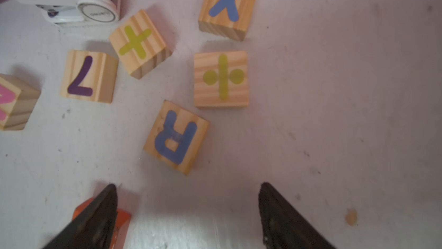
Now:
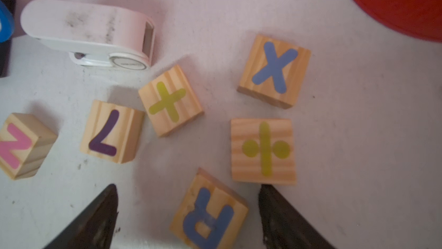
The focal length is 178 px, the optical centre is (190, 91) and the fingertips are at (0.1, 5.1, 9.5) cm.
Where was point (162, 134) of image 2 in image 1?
[132, 72]
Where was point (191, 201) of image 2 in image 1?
[160, 123]
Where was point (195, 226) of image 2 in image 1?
[164, 143]
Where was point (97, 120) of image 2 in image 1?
[73, 67]
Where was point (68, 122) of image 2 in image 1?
[49, 78]
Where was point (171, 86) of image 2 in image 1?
[138, 28]
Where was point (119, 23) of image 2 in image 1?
out of view
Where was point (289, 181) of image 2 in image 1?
[243, 103]
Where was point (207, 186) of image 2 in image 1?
[173, 109]
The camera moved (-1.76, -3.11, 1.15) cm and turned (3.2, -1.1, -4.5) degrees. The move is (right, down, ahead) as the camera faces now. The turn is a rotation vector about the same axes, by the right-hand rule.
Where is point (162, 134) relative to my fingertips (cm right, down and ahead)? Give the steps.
Match in image 1: (132, 72)
Lens distortion: small
Corrected for the turn = (132, 72) rotated by (-3.2, 1.1, 4.5) degrees = (137, 78)
Parallax in y = 78 − 134 = -56 px
Pixels from centre = 78 − 91 = -13 px
Depth = (focal length × move down − pixels from centre × move ahead) ÷ parallax = (178 × (-3.11) − (-13) × 1.15) ÷ (-56) = (-553.58 − (-14.95)) ÷ (-56) = -538.63 ÷ (-56) = 9.6 cm
Right of the camera ≈ -1.5 cm
Down from the camera ≈ 2.1 cm
From the fingertips = (right, down, depth) − fingertips = (-1.5, 2.1, 9.6) − (0.1, 5.1, 9.5) = (-1.6, -3.0, 0.1) cm
Between the fingers? no
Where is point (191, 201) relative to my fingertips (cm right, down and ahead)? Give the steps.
Match in image 1: (160, 123)
Lens distortion: small
Corrected for the turn = (160, 123) rotated by (-3.2, 1.1, 4.5) degrees = (160, 131)
Parallax in y = 131 − 201 = -70 px
Pixels from centre = 131 − 91 = 40 px
Depth = (focal length × move down − pixels from centre × move ahead) ÷ parallax = (178 × (-3.11) − 40 × 1.15) ÷ (-70) = (-553.58 − 46) ÷ (-70) = -599.58 ÷ (-70) = 8.6 cm
Right of the camera ≈ 0.1 cm
Down from the camera ≈ 4.9 cm
From the fingertips = (right, down, depth) − fingertips = (0.1, 4.9, 8.6) − (0.1, 5.1, 9.5) = (0.0, -0.2, -0.9) cm
Between the fingers? yes
